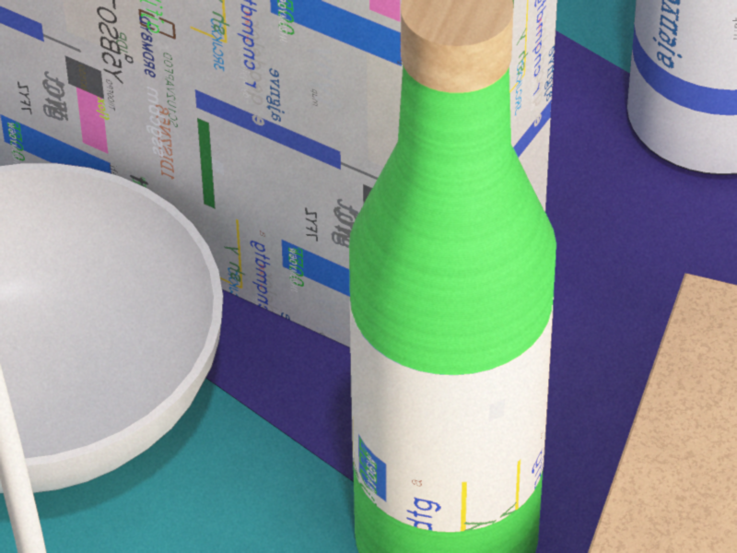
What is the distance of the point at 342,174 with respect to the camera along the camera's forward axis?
90.3 cm

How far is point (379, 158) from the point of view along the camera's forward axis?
34.91 inches

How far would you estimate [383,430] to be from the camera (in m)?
0.84

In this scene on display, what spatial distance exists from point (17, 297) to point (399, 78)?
18.9 cm

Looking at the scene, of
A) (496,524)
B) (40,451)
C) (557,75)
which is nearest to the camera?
(496,524)

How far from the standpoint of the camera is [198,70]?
907mm

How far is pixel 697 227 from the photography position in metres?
1.00

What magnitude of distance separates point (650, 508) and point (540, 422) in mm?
44

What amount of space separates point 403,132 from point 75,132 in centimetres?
22.9

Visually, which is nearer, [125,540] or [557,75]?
[125,540]

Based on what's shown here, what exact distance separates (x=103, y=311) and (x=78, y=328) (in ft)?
0.03

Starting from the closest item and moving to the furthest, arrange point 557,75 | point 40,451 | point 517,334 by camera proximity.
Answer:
1. point 517,334
2. point 40,451
3. point 557,75

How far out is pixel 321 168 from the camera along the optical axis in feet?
2.97

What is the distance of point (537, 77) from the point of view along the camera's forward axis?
89.0 centimetres

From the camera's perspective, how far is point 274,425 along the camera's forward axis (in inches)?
37.14

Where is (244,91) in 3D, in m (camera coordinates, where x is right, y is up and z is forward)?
(-0.040, 0.060, 0.901)

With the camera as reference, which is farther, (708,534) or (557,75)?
(557,75)

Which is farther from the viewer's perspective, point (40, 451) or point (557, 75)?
point (557, 75)

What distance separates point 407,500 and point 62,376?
15.5 centimetres

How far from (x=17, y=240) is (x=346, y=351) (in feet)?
0.40

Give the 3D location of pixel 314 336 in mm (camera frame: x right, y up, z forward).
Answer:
(-19, -21, 969)

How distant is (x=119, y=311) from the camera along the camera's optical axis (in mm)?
967

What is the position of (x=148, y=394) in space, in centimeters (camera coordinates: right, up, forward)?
(-7.4, -4.0, 94.3)
